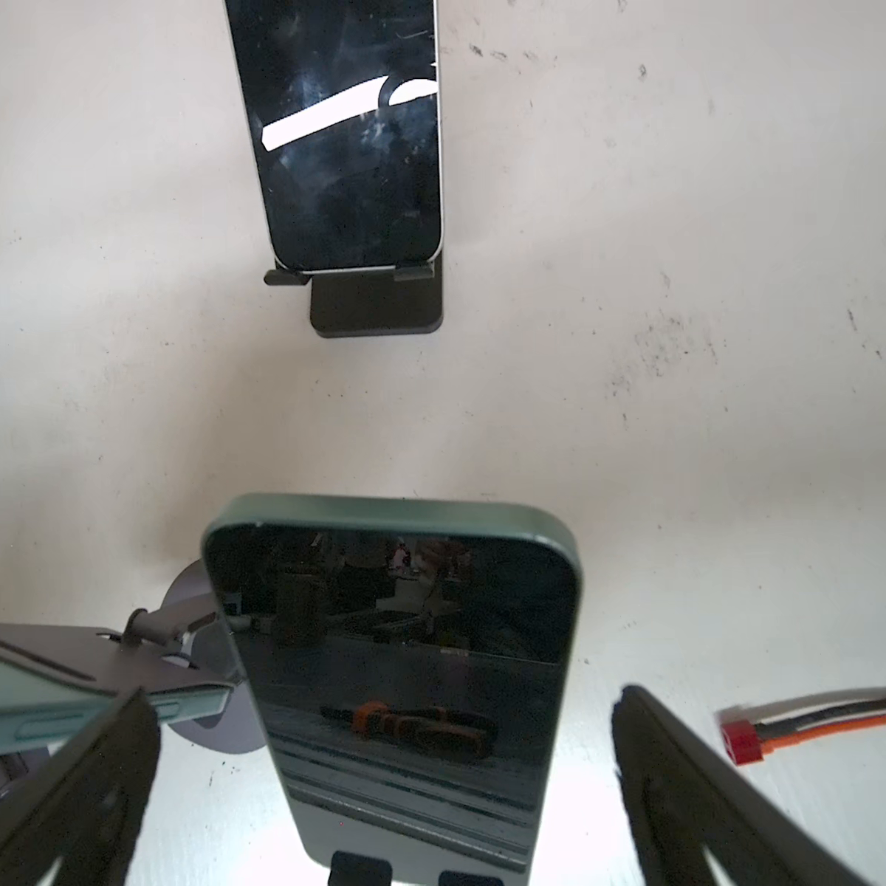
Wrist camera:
(1) Is the target, the stand at (360, 303), left or right of where the fingers are?
Solution: Left.
(2) Say how the jaws should travel, in their own frame, to arrive at the phone at (335, 63). (Unit: centimetres)
Solution: 1.8 centimeters to the left, 11.9 centimeters up, 15.1 centimeters forward.
(3) Does pointing the jaws straight at the stand at (360, 303) require an upward or a downward shift in the gripper camera image?
Solution: Up.
(4) How far in front of the end effector tip, along its axis, is the stand at (360, 303) (centimetres)?
Solution: Roughly 20.9 centimeters.
